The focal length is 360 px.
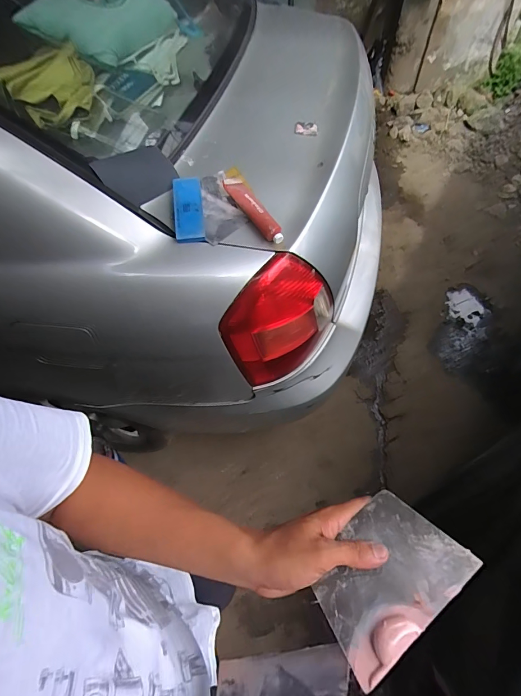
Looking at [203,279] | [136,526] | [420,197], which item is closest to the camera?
[136,526]

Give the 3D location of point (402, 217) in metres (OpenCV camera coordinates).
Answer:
(0.859, -0.788, 2.198)

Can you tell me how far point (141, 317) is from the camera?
77.2 cm

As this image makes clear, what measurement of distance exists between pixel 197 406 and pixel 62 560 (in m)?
0.692

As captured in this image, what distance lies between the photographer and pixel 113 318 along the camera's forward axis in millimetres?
768

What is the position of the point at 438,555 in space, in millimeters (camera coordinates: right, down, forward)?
(166, 194, 338)

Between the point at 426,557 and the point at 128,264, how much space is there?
2.127ft

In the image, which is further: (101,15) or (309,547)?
(101,15)

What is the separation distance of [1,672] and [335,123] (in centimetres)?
99.0

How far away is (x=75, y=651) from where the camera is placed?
0.244 meters

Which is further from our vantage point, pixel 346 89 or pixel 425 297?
pixel 425 297

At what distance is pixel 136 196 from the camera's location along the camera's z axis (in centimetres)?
72.3

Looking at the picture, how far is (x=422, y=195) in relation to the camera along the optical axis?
7.576 feet

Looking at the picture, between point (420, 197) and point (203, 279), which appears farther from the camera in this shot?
point (420, 197)

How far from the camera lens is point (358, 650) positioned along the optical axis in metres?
0.309

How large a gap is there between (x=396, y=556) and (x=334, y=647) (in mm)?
95

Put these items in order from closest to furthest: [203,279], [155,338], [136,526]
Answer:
[136,526], [203,279], [155,338]

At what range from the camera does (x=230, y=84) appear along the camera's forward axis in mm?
896

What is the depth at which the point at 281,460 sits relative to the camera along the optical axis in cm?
146.3

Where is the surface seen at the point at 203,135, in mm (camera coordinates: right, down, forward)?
(-131, -486, 831)

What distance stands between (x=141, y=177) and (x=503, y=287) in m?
1.899

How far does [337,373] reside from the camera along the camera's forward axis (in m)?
1.029
